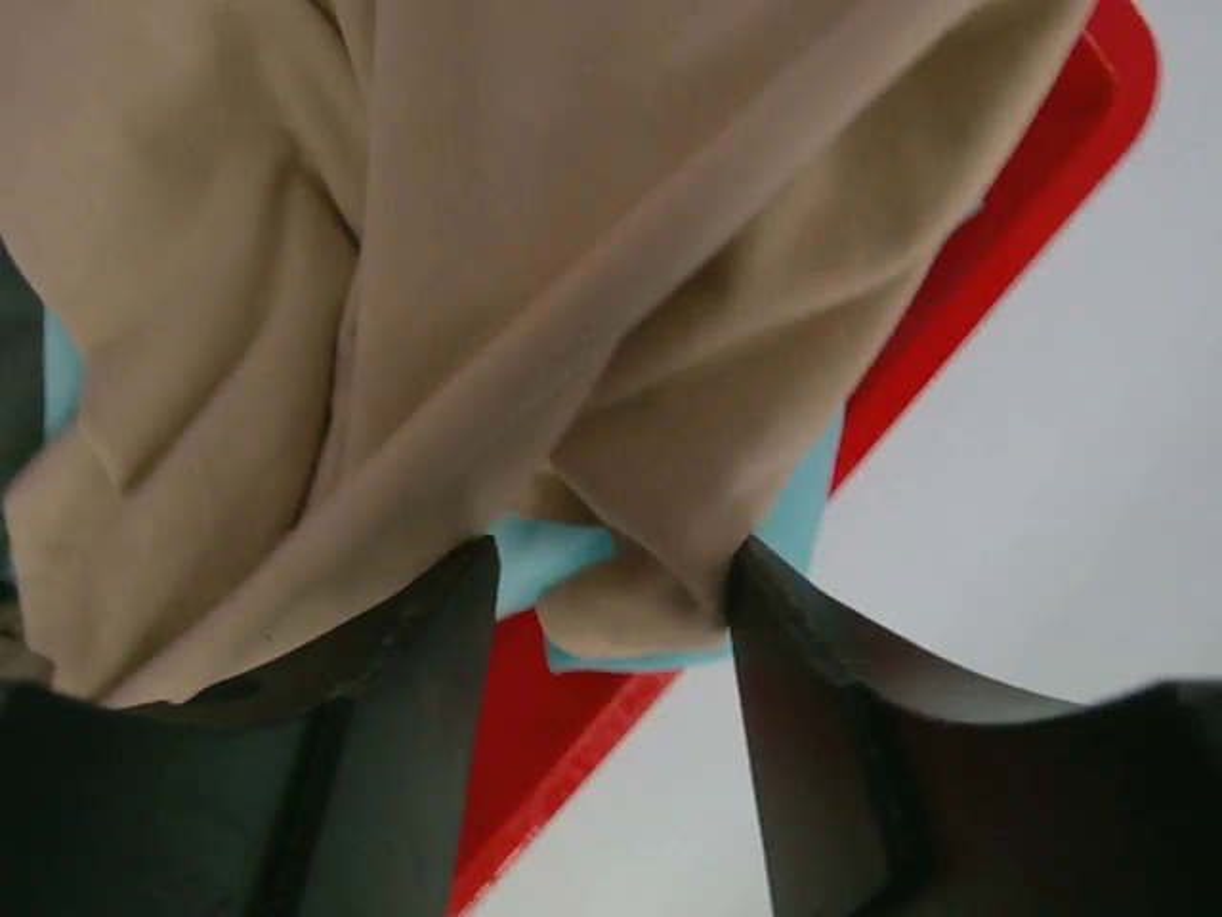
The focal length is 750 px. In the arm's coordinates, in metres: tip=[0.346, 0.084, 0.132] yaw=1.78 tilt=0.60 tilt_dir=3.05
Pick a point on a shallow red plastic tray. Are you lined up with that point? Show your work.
Shallow red plastic tray: pixel (548, 726)
Spot straight below the gripper: (597, 530)
Gap right in the image ~ -0.008 m
Gap up in the image ~ -0.089 m
Image right, in the arm's axes = (cos(yaw), sin(yaw)) = (cos(1.78), sin(1.78)) = (-0.208, 0.978)
Image up, in the arm's axes = (-sin(yaw), cos(yaw)) = (-0.978, -0.208)
Move = gap right * image right + gap up * image up = -0.008 * (-0.208, 0.978) + (-0.089) * (-0.978, -0.208) = (0.089, 0.011) m
Goal = tip + move = (0.346, 0.084) + (0.089, 0.011) = (0.435, 0.095) m
Distance to move = sqrt(0.089**2 + 0.011**2) = 0.090 m
Lined up (within 0.02 m)? 0.090 >= 0.02, so no
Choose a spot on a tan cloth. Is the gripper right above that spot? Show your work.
Tan cloth: pixel (401, 272)
Spot straight below the gripper: (597, 530)
Gap right in the image ~ -0.036 m
Gap up in the image ~ 0.055 m
Image right, in the arm's axes = (cos(yaw), sin(yaw)) = (cos(1.78), sin(1.78)) = (-0.208, 0.978)
Image up, in the arm's axes = (-sin(yaw), cos(yaw)) = (-0.978, -0.208)
Move = gap right * image right + gap up * image up = -0.036 * (-0.208, 0.978) + 0.055 * (-0.978, -0.208) = (-0.046, -0.047) m
Goal = tip + move = (0.346, 0.084) + (-0.046, -0.047) = (0.300, 0.037) m
Distance to move = sqrt((-0.046)**2 + (-0.047)**2) = 0.066 m
Lined up (within 0.02 m)? 0.066 >= 0.02, so no
